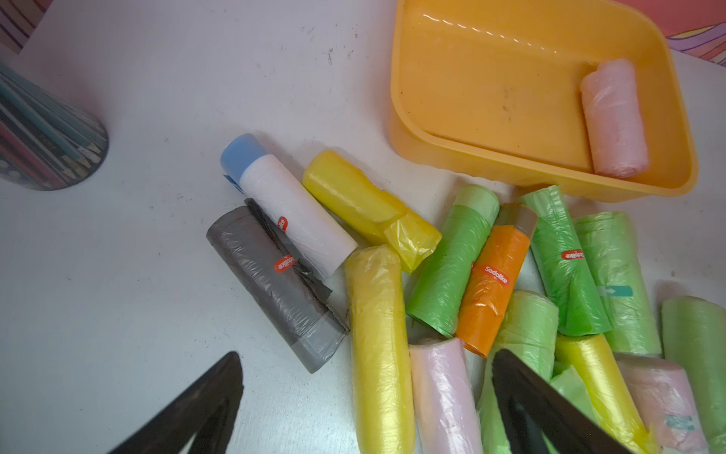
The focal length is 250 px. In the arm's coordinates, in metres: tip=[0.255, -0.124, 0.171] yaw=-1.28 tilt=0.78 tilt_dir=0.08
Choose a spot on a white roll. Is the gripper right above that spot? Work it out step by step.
White roll: at (253, 167)
Where the gripper would land: (334, 332)
Error right in the picture ≈ -0.078 m
Error up in the picture ≈ 0.133 m
Picture right, in the arm's axes = (cos(yaw), sin(yaw)) = (cos(-1.28), sin(-1.28)) = (0.287, -0.958)
Picture up, in the arm's axes = (-sin(yaw), cos(yaw)) = (0.958, 0.287)
Move = error right * picture right + error up * picture up = -0.078 * (0.287, -0.958) + 0.133 * (0.958, 0.287) = (0.105, 0.113) m
Target = tip + move = (0.255, -0.124) + (0.105, 0.113) = (0.360, -0.011) m
Length of the move = sqrt(0.105^2 + 0.113^2) = 0.154 m
Lined up (within 0.02 m)? 0.154 >= 0.02, so no
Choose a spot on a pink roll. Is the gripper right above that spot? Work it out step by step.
Pink roll: at (618, 148)
Where the gripper would land: (334, 332)
Error right in the picture ≈ 0.343 m
Error up in the picture ≈ 0.192 m
Picture right, in the arm's axes = (cos(yaw), sin(yaw)) = (cos(-1.28), sin(-1.28)) = (0.287, -0.958)
Picture up, in the arm's axes = (-sin(yaw), cos(yaw)) = (0.958, 0.287)
Move = error right * picture right + error up * picture up = 0.343 * (0.287, -0.958) + 0.192 * (0.958, 0.287) = (0.282, -0.273) m
Target = tip + move = (0.255, -0.124) + (0.282, -0.273) = (0.537, -0.397) m
Length of the move = sqrt(0.282^2 + (-0.273)^2) = 0.392 m
Lined up (within 0.02 m)? 0.392 >= 0.02, so no
